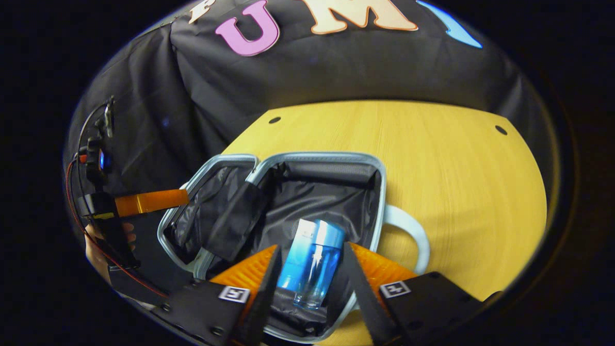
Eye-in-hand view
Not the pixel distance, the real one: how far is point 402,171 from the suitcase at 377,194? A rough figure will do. about 13 cm
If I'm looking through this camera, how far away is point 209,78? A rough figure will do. about 59 cm
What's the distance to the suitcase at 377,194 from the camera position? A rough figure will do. about 21 cm
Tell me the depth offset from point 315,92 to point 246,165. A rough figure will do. about -23 cm
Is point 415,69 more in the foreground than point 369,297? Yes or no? no
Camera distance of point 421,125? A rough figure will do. about 38 cm
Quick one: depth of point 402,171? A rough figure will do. about 30 cm
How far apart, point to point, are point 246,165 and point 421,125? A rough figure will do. about 49 cm
